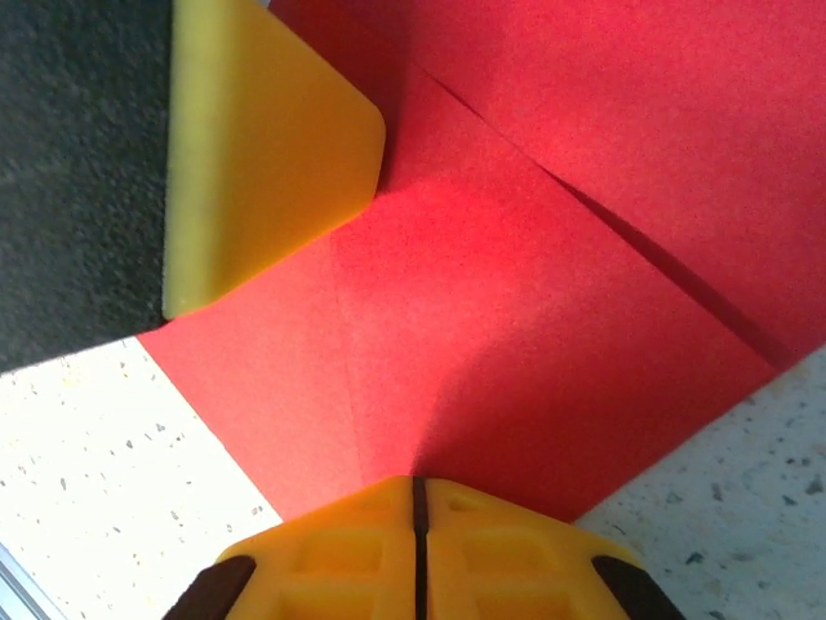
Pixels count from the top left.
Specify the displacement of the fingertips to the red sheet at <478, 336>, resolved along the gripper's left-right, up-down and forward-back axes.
right 0.9 centimetres / up 3.3 centimetres / forward 0.3 centimetres
